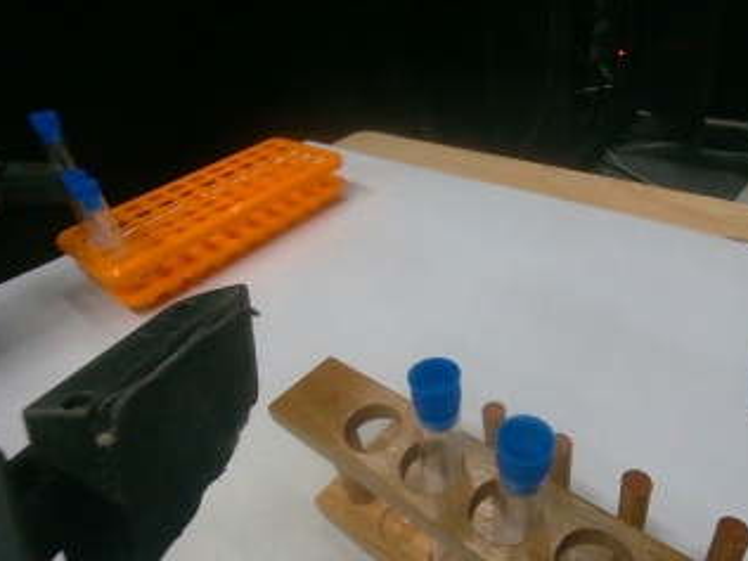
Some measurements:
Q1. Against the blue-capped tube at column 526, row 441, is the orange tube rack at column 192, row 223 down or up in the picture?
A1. Up.

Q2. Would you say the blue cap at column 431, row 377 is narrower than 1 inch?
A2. Yes.

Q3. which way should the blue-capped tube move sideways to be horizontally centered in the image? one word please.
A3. Left.

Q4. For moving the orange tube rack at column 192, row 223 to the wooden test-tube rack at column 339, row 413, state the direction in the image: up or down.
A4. Down.

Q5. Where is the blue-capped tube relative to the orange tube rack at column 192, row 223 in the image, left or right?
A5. Right.

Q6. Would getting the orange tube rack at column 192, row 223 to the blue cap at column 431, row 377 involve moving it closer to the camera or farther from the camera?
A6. Closer.

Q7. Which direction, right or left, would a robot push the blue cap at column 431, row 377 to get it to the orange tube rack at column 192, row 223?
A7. Left.

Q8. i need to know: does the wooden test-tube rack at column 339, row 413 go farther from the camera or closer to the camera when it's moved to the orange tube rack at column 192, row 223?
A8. Farther.

